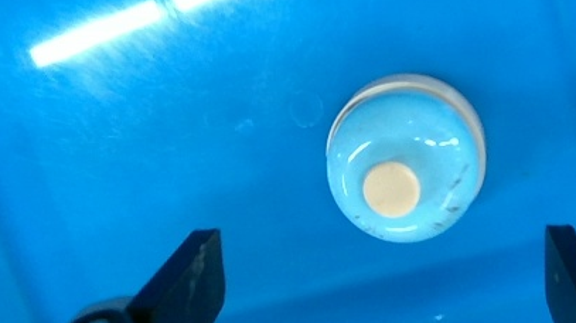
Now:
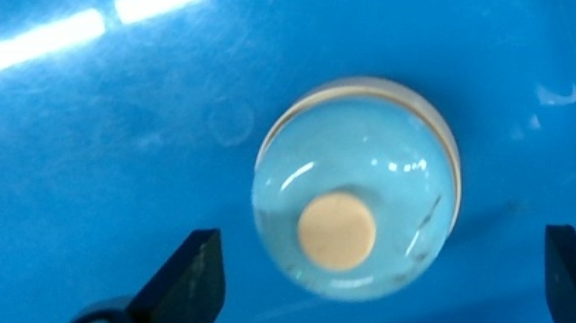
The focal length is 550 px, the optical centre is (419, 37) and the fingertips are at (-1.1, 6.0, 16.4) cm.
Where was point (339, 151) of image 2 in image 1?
[390, 131]
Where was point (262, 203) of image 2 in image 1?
[335, 170]
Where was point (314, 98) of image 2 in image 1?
[370, 92]
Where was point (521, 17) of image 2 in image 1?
[524, 14]
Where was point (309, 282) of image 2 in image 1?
[371, 228]
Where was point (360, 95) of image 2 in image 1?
[405, 89]
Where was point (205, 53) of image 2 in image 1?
[284, 56]
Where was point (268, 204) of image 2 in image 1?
[339, 171]
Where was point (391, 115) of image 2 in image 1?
[429, 103]
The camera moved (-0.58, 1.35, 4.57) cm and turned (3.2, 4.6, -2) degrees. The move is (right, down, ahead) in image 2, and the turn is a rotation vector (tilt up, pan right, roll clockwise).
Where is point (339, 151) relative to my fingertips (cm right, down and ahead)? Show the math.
Same point in image 1: (390, 131)
Lens distortion: small, but the parallax is too slight for a reliable depth
Estimated depth: about 14.3 cm
Right of the camera = (x - centre x) * depth / focal length = (339 - 419) * 14.3 / 550 = -2.1 cm
Down from the camera = (y - centre y) * depth / focal length = (151 - 37) * 14.3 / 550 = 3.0 cm
From the fingertips = (right, down, depth) - fingertips = (-2.1, 3.0, 14.3) - (-1.1, 6.0, 16.4) = (-1.0, -3.0, -2.1) cm
Would the fingertips close on that exact spot? no
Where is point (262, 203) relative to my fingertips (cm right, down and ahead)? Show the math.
Same point in image 1: (335, 170)
Lens distortion: small
Without the rotation = (335, 170) rotated by (-3.2, -4.6, 2) degrees = (282, 202)
Shift in x = 282 - 262 = 20 px
Pixels from centre = 282 - 419 = -137 px
Depth = (focal length * move right - pixels from centre * move ahead) / shift = (550 * (-0.58) - (-137) * 4.57) / 20 = (-319 - (-626.09)) / 20 = 307.09 / 20 = 15.4 cm
Right of the camera = (x - centre x) * depth / focal length = (262 - 419) * 15.4 / 550 = -4.4 cm
Down from the camera = (y - centre y) * depth / focal length = (203 - 37) * 15.4 / 550 = 4.6 cm
From the fingertips = (right, down, depth) - fingertips = (-4.4, 4.6, 15.4) - (-1.1, 6.0, 16.4) = (-3.3, -1.4, -1.0) cm
Would the fingertips close on that exact spot? maybe
